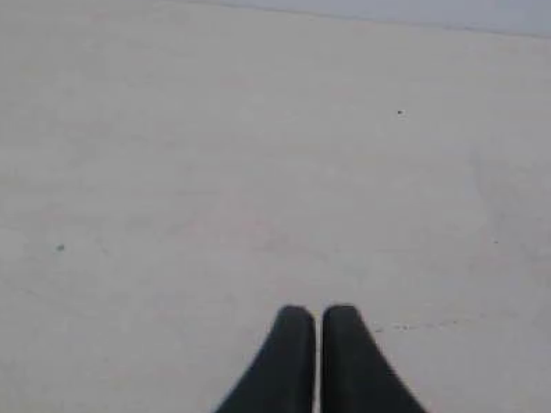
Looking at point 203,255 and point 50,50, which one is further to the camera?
point 50,50

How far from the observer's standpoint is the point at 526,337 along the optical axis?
33.7cm

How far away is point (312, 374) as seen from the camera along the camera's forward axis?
9.5 centimetres

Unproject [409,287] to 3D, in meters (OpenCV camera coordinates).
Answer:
(0.071, 0.043, 0.361)

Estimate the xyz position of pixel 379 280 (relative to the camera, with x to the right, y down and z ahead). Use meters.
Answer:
(0.055, 0.039, 0.363)

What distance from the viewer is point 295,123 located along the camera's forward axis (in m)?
0.486

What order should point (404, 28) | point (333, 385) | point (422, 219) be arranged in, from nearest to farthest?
point (333, 385)
point (422, 219)
point (404, 28)

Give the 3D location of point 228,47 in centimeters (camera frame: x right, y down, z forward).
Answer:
(-3.9, -13.3, 57.4)

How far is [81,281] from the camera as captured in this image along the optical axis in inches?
13.93

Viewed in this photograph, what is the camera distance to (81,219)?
1.283ft

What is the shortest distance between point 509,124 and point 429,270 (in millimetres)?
187

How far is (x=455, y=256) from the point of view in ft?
1.250

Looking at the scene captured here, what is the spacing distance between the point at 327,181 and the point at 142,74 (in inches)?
7.28

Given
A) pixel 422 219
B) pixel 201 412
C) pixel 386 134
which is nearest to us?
pixel 201 412

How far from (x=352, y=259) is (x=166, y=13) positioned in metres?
0.351

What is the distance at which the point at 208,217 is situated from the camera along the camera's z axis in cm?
39.8

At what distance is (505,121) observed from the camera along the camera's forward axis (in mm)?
505

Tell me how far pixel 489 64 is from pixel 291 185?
0.854ft

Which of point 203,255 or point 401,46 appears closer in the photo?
point 203,255

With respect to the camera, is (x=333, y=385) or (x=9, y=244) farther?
(x=9, y=244)

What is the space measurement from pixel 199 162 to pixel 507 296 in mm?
204

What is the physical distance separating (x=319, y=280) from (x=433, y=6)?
0.366 m

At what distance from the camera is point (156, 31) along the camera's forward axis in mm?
592
